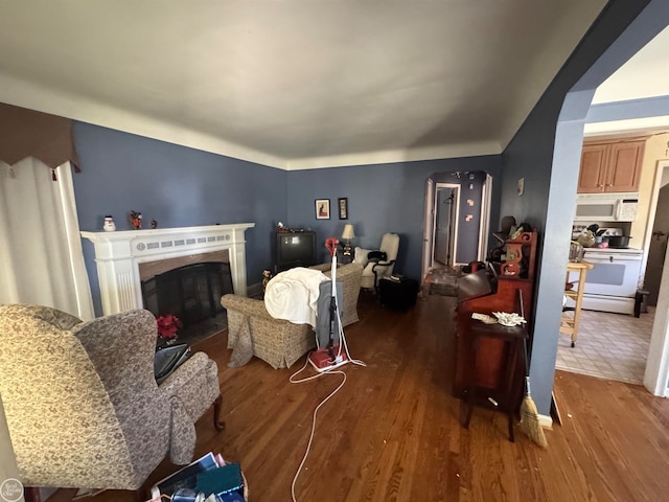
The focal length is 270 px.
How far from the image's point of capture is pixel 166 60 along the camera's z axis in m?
1.75

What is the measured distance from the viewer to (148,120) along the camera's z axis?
2834mm

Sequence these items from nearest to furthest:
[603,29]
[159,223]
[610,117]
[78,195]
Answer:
[603,29] → [610,117] → [78,195] → [159,223]

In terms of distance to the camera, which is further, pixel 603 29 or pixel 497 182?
pixel 497 182

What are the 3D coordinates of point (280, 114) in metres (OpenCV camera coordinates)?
(-0.56, -1.41, 2.75)

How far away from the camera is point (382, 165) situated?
457cm

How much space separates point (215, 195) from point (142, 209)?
3.39 ft

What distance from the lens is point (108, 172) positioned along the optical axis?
8.47 ft

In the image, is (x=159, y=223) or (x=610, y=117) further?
(x=159, y=223)

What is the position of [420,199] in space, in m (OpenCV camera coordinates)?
(1.44, -0.86, 4.42)

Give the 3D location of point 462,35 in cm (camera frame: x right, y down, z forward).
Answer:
(72, -122, 150)

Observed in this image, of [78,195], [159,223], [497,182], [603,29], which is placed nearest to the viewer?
[603,29]

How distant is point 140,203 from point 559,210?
367cm

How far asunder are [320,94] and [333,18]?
0.94m

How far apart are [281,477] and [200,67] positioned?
2623 mm

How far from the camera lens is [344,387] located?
86.7 inches

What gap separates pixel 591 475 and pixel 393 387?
46.7 inches

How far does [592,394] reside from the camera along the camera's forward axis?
2.09 m

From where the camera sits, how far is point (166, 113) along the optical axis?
8.88 feet

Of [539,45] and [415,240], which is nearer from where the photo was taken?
[539,45]

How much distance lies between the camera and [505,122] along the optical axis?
9.72 feet

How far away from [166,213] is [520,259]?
3.53 meters

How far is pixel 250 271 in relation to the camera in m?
4.52
